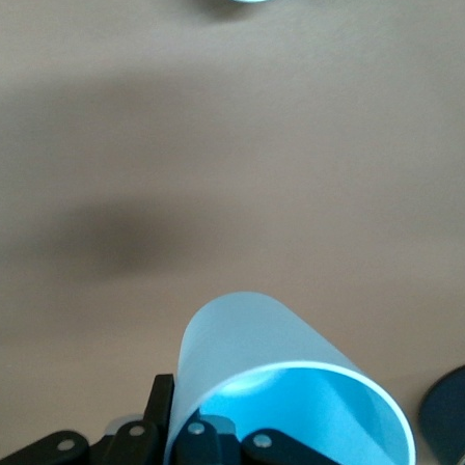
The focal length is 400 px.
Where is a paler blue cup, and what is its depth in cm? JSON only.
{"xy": [255, 367], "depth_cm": 11.6}
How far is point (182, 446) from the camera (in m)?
0.108
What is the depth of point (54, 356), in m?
0.460
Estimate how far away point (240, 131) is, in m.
0.354
